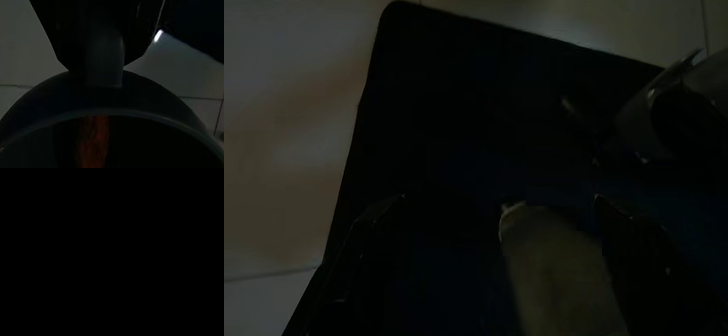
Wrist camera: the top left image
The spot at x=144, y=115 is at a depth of 73 millimetres.
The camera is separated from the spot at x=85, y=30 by 73 millimetres.
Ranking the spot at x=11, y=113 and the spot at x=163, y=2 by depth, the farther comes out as the spot at x=11, y=113.
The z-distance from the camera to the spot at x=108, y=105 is 72 millimetres.
